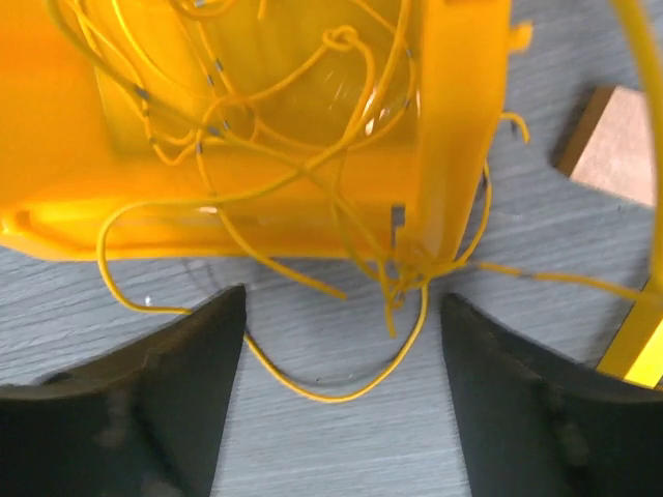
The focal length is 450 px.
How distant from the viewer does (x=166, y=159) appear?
0.14 m

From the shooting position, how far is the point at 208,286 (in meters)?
0.17

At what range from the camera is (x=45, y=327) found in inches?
7.31

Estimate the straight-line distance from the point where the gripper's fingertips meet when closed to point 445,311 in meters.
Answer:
0.03

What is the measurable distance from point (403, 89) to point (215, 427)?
0.11 m

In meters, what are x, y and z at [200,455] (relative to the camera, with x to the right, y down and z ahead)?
(-0.031, 0.048, 0.106)

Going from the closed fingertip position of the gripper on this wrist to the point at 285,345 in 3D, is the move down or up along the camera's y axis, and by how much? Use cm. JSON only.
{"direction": "down", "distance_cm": 1.9}

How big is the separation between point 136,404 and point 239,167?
0.221 feet

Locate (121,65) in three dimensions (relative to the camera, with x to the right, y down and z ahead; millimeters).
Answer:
(-63, -55, 136)

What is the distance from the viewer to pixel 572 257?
137 millimetres

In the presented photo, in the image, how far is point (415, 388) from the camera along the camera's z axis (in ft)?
0.54

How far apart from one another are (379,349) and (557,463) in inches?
3.90

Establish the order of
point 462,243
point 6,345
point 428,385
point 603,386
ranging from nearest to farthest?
point 603,386 → point 462,243 → point 428,385 → point 6,345

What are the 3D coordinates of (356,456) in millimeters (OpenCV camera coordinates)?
(10, 85, 181)

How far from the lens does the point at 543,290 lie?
0.469 feet

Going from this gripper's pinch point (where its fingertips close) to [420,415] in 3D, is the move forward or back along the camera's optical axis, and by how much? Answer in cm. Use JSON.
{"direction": "forward", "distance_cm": 1.9}

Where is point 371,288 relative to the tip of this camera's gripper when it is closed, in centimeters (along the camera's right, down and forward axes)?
(1.0, -0.4, 0.4)

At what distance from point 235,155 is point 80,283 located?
90 mm

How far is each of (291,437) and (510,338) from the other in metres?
0.12

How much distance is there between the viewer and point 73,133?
124 mm

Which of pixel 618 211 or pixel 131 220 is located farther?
pixel 618 211

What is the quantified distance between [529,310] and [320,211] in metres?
0.09

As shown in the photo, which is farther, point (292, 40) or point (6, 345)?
point (6, 345)

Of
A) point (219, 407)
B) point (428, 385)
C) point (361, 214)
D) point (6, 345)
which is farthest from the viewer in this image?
point (6, 345)

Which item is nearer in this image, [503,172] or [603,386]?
[603,386]

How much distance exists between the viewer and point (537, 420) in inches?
2.79

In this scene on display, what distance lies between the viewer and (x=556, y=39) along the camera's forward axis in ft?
0.39
